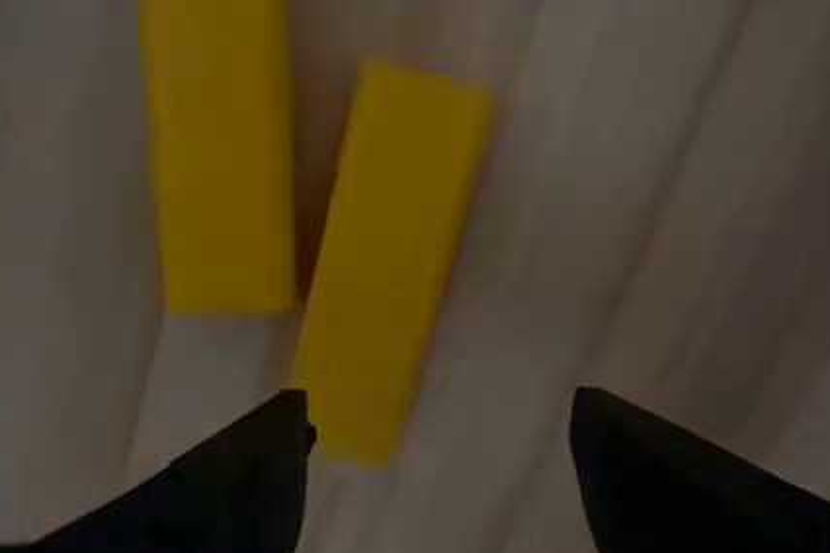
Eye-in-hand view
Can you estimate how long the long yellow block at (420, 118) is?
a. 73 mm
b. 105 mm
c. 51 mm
a. 73 mm
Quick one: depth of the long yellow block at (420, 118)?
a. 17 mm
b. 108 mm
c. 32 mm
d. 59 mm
b. 108 mm
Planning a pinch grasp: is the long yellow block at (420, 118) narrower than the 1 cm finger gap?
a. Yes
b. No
b. No
